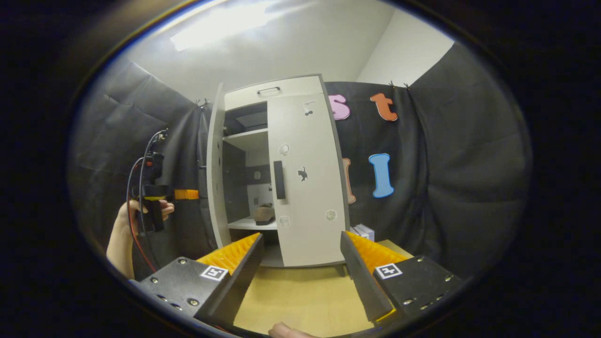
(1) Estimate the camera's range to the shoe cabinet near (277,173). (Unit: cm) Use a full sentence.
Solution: From the viewpoint of this photo, the shoe cabinet near (277,173) is 51.2 centimeters away.
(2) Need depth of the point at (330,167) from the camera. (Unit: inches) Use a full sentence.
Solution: In this image, the depth of the point at (330,167) is roughly 21.0 inches.
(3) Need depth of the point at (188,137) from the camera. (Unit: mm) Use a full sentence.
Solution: From where the picture was taken, the point at (188,137) is about 789 millimeters away.
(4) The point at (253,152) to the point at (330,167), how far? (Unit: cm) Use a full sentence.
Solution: The point at (330,167) lies at a distance from the point at (253,152) of about 56.8 centimeters.
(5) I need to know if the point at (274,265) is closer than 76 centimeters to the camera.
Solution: Yes.
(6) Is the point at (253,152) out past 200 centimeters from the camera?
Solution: No.
